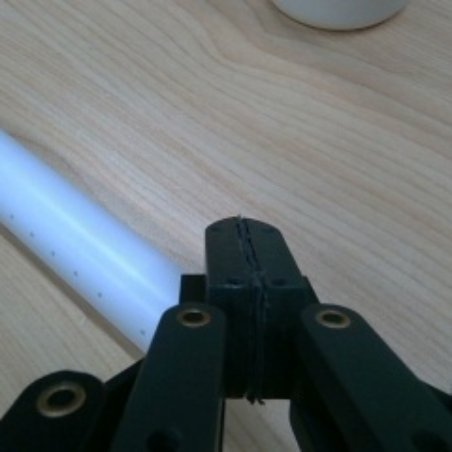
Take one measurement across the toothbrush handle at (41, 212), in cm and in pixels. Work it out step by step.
True size ≈ 2.4 cm
Opposite edges: (19, 237), (68, 183)
Apparent size = √((68 - 19)² + (237 - 183)²) = 73 px
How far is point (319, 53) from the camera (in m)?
0.178
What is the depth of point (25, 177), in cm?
14.0
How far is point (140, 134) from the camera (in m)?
0.163
